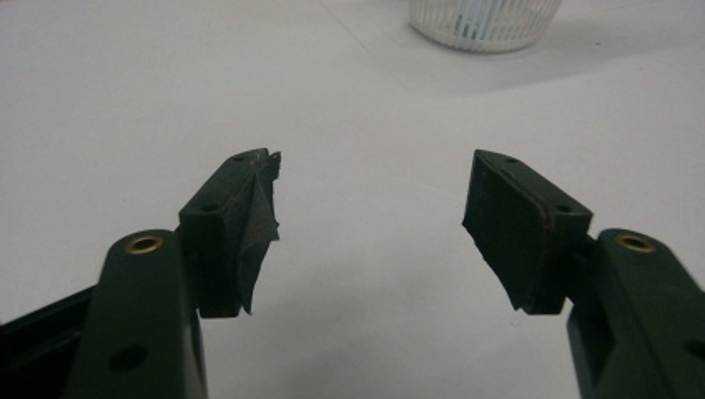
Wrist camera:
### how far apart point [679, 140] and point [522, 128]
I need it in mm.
107

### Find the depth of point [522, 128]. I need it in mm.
231

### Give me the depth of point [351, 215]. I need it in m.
0.173

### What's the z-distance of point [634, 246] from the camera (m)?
0.071

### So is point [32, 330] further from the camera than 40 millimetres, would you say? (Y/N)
Y

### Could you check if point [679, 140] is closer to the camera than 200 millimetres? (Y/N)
N

